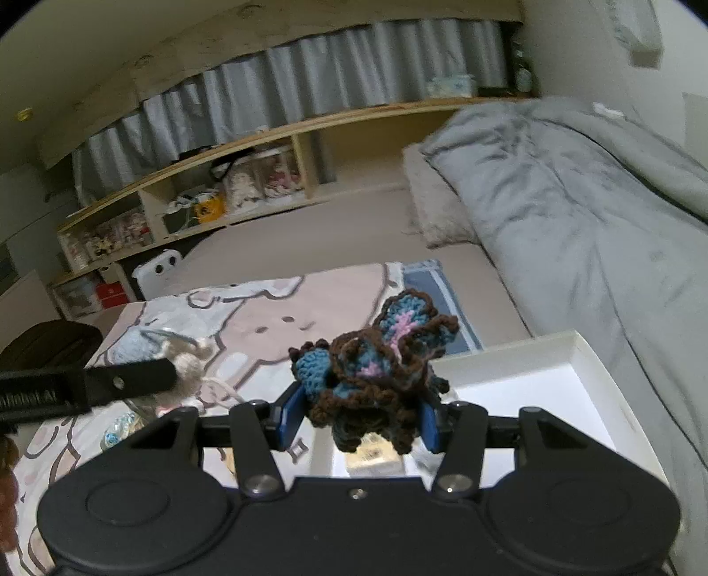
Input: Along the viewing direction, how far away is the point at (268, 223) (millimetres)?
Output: 1091
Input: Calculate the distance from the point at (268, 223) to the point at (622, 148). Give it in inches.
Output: 42
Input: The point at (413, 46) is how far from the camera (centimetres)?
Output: 105
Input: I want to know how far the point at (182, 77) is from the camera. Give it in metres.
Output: 1.07
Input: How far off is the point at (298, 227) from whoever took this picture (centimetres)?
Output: 101
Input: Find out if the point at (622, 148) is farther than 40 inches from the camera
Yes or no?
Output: no
